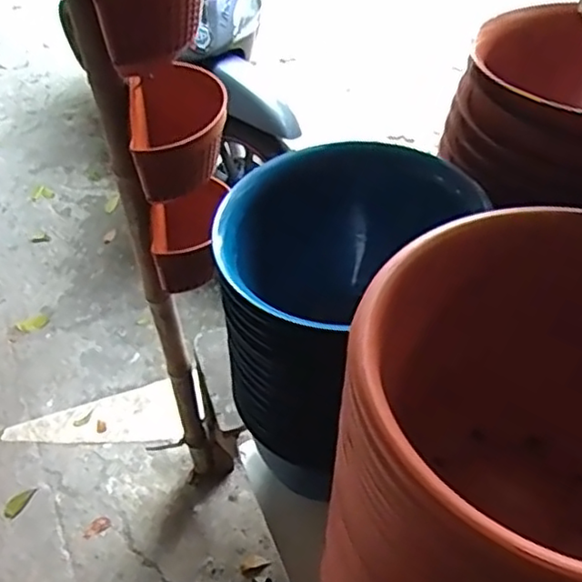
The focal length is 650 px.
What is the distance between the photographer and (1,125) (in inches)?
101.14

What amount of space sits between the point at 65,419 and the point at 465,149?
1208 millimetres

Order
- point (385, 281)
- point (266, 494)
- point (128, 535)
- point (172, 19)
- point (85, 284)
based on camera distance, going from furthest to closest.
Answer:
point (85, 284), point (128, 535), point (266, 494), point (172, 19), point (385, 281)

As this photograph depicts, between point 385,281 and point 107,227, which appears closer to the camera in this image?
point 385,281

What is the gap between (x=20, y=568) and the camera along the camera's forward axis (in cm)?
134.6

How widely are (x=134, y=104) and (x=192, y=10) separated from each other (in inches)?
5.80

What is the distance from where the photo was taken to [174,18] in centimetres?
70.9

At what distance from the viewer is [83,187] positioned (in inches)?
92.49

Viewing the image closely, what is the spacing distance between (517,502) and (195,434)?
0.87 m

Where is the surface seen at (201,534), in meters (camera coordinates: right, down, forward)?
(-0.201, 0.546, 1.411)

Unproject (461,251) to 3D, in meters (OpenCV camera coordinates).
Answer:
(0.132, -0.030, 0.535)

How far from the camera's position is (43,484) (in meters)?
1.49

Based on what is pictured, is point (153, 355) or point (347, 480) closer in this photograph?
point (347, 480)

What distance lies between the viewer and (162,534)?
55.32 inches

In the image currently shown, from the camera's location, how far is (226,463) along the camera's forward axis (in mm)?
1492

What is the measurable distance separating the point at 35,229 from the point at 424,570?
6.400 ft

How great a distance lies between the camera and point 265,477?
1011 millimetres

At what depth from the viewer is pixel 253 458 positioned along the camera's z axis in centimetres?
103.4

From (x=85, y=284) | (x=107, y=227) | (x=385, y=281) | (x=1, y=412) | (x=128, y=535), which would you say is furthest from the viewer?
(x=107, y=227)

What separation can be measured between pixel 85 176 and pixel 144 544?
4.816ft

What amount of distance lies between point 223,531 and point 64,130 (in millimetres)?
1961

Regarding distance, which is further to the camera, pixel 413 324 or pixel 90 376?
pixel 90 376

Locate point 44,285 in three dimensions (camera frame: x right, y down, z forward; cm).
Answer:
(-76.6, -1.7, 194.1)
